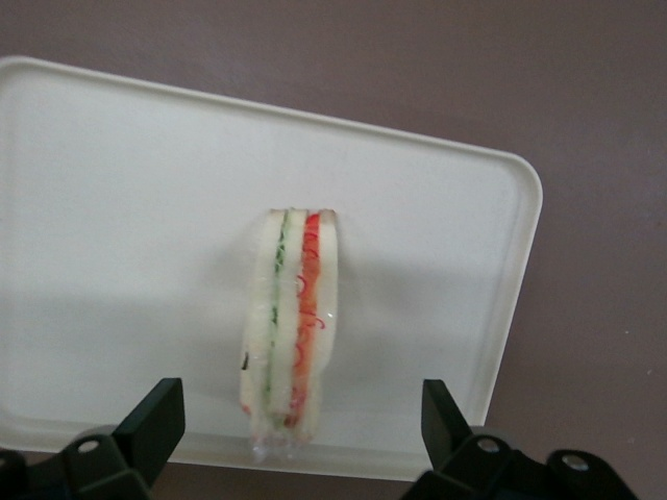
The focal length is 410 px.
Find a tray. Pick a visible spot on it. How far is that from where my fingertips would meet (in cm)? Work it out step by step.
Where the fingertips would meet: at (306, 384), depth ≈ 16.3 cm
Tray: at (140, 186), depth ≈ 27.3 cm
Forward = object depth − fingertip depth = 27.3 − 16.3 = 11.0 cm
Right of the fingertips ≈ -12.1 cm
Down from the fingertips ≈ -9.9 cm
Distance = √(forward² + right² + down²) = √(11.0² + (-12.1)² + (-9.9)²) = 19.1 cm
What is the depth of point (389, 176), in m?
0.287
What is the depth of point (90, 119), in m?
0.262
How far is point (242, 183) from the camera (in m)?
0.279
